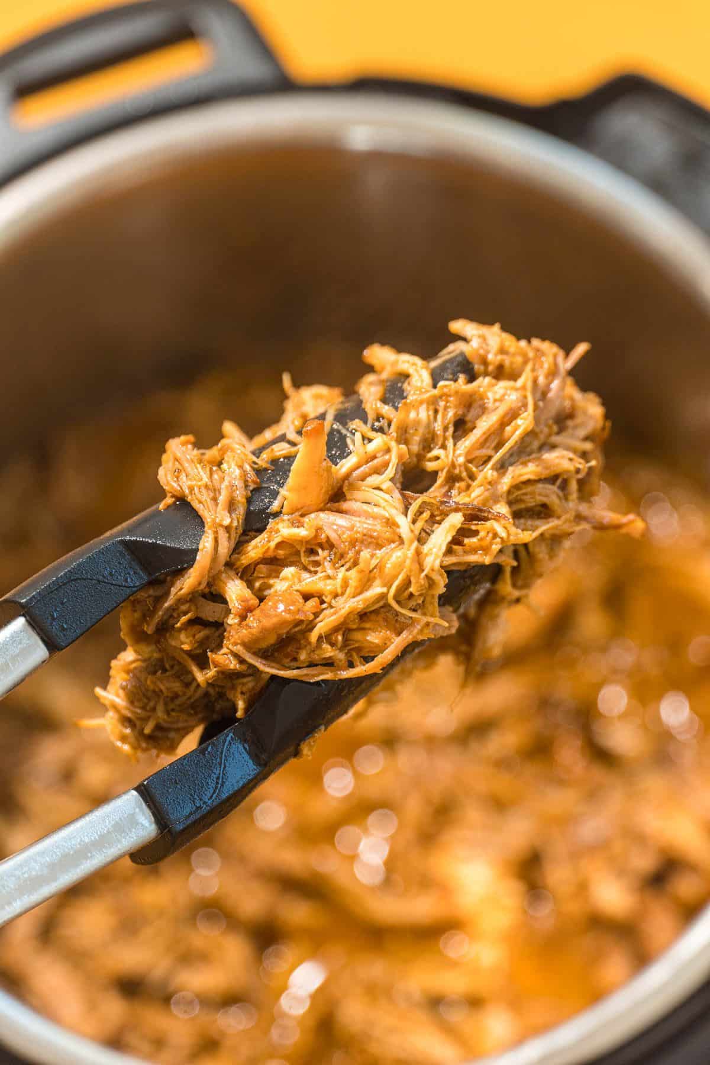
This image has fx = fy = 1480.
### Longest side of the black silicone tong tip at <262, 741> — how long?
Options: 15.5cm | 8.8cm | 48.2cm | 27.4cm
8.8cm

### At what distance from the camera does the black silicone tong tip at <262, 741> appear?
Options: 19.0cm | 28.1cm
28.1cm

